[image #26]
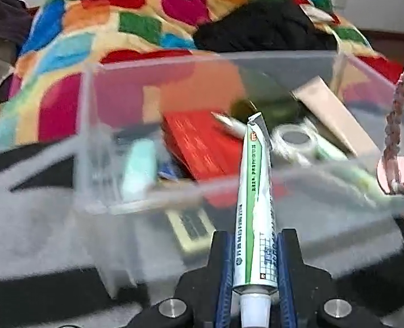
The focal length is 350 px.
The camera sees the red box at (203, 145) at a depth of 26 centimetres.
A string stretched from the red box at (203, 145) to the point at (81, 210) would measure 13 centimetres.
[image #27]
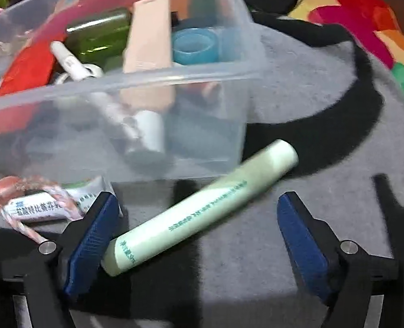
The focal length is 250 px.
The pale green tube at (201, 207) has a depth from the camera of 11 centimetres.
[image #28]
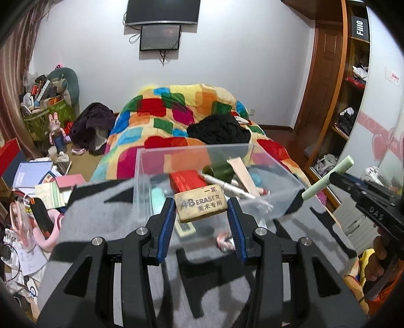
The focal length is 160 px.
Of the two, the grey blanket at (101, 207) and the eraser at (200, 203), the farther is the grey blanket.
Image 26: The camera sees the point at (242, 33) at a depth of 69 centimetres.
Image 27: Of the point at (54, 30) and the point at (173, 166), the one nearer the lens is the point at (173, 166).
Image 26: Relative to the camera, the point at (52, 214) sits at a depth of 24 centimetres.
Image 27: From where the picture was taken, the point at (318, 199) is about 12 centimetres away.
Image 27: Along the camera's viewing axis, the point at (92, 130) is 9 centimetres out.
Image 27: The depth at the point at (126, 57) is 15 centimetres.
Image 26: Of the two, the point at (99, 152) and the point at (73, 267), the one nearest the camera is the point at (73, 267).
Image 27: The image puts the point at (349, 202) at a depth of 12 centimetres.
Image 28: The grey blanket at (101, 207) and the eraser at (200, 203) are 21 centimetres apart.
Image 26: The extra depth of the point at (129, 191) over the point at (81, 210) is 10 centimetres.
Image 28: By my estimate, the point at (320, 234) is 21 centimetres from the camera.
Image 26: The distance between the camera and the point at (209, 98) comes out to 31 centimetres.
